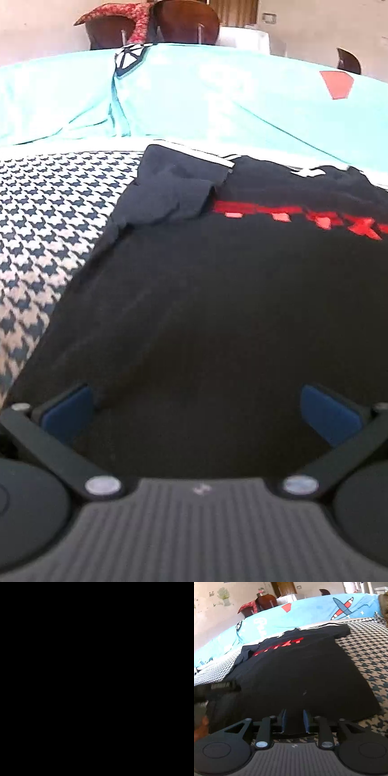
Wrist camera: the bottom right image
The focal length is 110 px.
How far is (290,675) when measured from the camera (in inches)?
10.14

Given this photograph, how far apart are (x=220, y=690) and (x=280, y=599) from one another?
82.79 inches

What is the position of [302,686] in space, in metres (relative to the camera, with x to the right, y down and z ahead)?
(0.022, 0.014, 0.218)

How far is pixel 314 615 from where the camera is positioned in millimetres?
528

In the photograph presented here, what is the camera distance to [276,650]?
0.407 metres

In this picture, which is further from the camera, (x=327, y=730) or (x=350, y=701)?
(x=350, y=701)

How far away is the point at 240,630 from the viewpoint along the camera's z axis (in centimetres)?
62.1

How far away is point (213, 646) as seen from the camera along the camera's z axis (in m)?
0.695

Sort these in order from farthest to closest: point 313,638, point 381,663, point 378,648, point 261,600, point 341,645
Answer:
point 261,600 > point 313,638 > point 341,645 > point 378,648 > point 381,663

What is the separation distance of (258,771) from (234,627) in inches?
31.20

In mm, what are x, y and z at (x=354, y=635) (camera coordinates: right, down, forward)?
(223, -157, 325)

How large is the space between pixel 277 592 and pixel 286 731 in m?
4.488

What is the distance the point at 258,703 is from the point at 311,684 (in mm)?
116

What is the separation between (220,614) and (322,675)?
2076 mm

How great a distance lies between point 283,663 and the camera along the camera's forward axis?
0.314 m

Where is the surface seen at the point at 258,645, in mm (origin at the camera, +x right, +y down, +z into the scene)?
(-157, -161, 504)

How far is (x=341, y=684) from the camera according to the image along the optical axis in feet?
0.612

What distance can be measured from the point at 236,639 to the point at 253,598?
2.205 meters

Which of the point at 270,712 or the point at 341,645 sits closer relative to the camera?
the point at 270,712

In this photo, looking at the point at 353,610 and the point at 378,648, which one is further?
the point at 353,610

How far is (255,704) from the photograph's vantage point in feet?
0.726

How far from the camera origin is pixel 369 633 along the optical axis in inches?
12.10

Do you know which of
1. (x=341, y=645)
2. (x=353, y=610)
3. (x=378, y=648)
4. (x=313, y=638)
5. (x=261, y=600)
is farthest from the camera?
(x=261, y=600)
